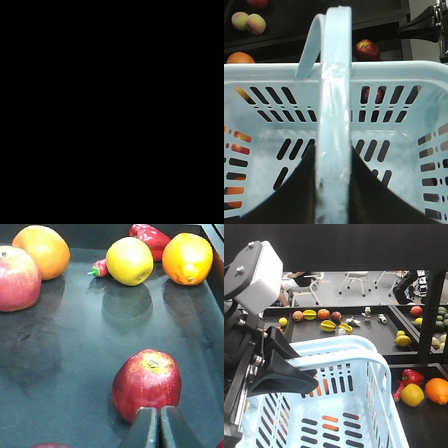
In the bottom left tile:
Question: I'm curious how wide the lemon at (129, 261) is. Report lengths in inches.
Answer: It's about 3.3 in across.

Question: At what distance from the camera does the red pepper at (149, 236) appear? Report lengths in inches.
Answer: Estimated at 28.4 in.

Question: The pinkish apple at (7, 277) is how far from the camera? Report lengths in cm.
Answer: 50.5 cm.

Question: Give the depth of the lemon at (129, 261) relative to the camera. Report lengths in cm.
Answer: 61.6 cm from the camera.

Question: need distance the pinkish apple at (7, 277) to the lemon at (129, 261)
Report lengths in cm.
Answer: About 20.2 cm, straight-line.

